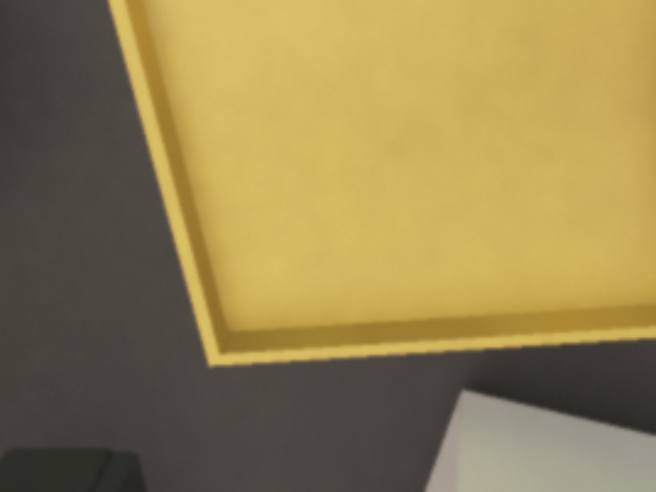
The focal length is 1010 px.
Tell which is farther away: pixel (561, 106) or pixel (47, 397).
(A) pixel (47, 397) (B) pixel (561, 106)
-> (A) pixel (47, 397)
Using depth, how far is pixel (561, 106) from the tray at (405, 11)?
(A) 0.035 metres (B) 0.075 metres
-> (A) 0.035 metres
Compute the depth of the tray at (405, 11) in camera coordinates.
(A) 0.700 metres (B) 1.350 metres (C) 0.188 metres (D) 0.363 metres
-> (C) 0.188 metres
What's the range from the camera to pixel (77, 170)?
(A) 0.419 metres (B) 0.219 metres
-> (B) 0.219 metres
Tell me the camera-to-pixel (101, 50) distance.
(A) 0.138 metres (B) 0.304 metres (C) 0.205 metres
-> (C) 0.205 metres
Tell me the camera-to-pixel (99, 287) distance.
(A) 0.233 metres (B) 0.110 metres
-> (A) 0.233 metres
